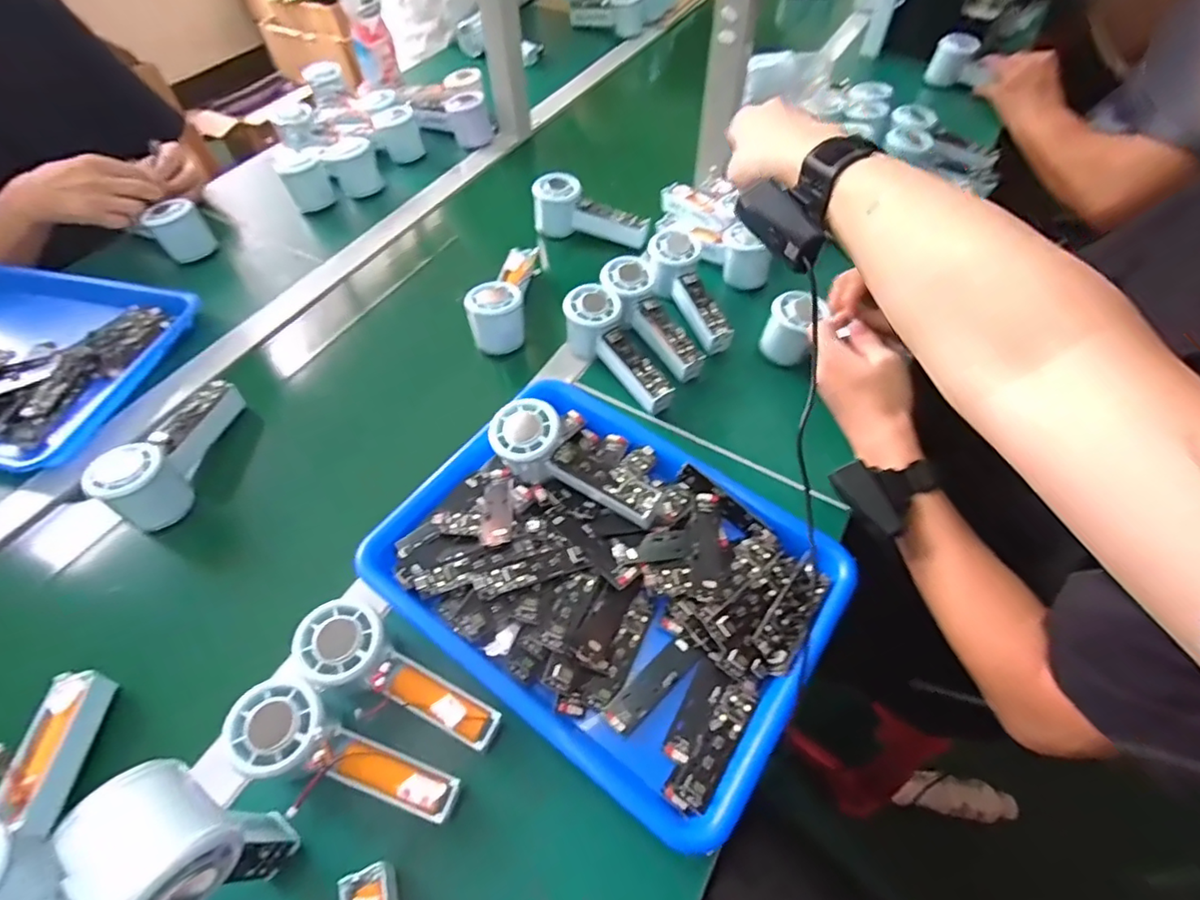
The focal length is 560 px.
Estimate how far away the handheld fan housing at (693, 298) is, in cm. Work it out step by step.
Opposite edges: (662, 229), (713, 355)
True size ≈ 15.5 cm
Size in pixels = sqrt((713 - 662)^2 + (355 - 229)^2) = 136 px
Distance from the camera = focal length * true size / size in pixels = 560 * 15.5 / 136 = 63.8 cm
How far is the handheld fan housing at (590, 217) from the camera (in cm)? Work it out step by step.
Opposite edges: (533, 203), (649, 219)
True size ≈ 15.2 cm
Size in pixels = sqrt((649 - 533)^2 + (219 - 203)^2) = 117 px
Distance from the camera = focal length * true size / size in pixels = 560 * 15.2 / 117 = 72.8 cm
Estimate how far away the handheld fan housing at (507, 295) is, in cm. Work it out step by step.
Opposite edges: (517, 248), (491, 356)
True size ≈ 12.9 cm
Size in pixels = sqrt((517 - 491)^2 + (356 - 248)^2) = 111 px
Distance from the camera = focal length * true size / size in pixels = 560 * 12.9 / 111 = 65.1 cm
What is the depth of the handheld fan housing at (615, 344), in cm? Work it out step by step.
Opposite edges: (574, 288), (654, 415)
True size ≈ 15.6 cm
Size in pixels = sqrt((654 - 574)^2 + (415 - 288)^2) = 150 px
Distance from the camera = focal length * true size / size in pixels = 560 * 15.6 / 150 = 58.2 cm
